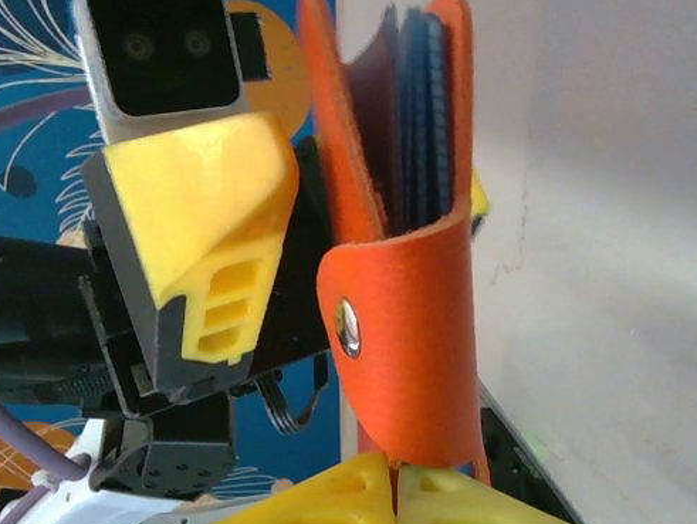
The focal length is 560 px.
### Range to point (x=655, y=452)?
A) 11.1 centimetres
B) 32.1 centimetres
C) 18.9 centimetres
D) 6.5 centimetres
B) 32.1 centimetres

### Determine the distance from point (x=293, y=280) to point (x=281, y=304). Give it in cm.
0.9 centimetres

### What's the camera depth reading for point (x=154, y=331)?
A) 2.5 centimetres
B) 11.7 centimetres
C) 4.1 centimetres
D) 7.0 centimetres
B) 11.7 centimetres

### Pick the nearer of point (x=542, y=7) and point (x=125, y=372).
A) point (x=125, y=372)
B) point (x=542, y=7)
A) point (x=125, y=372)

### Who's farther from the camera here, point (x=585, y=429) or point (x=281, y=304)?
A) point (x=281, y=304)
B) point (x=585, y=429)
B) point (x=585, y=429)

